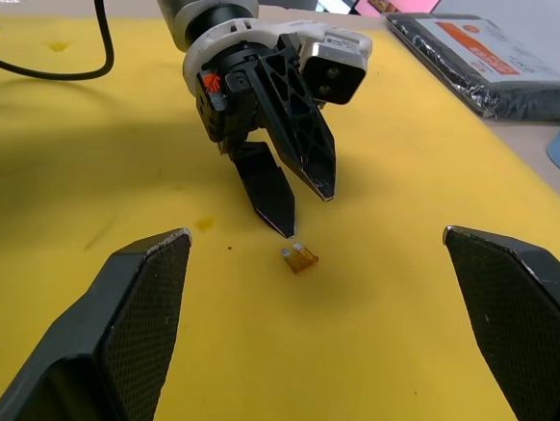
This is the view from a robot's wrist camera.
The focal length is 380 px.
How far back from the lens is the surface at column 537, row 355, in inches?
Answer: 2.7in.
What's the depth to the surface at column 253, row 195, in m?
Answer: 0.247m.
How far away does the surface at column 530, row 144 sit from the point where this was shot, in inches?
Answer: 17.8in.
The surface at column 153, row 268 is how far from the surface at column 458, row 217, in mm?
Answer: 268mm.
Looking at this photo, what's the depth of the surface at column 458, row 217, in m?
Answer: 0.290m.
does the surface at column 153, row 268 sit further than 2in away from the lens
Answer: Yes.
